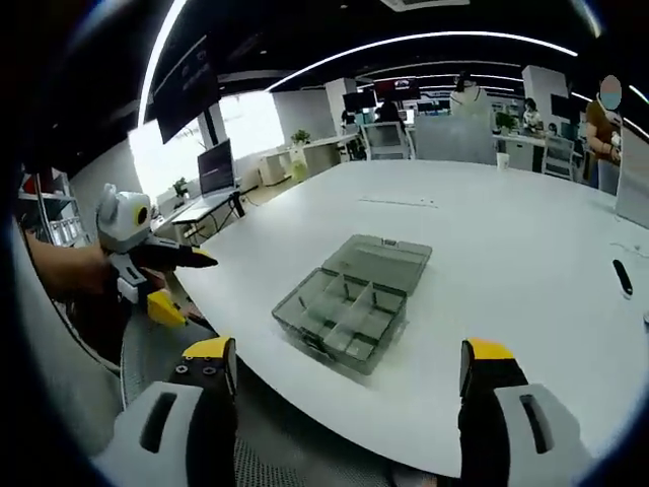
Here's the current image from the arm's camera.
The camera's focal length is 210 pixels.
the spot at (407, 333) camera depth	269 mm.
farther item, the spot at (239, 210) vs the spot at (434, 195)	The spot at (239, 210).
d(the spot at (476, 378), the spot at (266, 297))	390 mm.
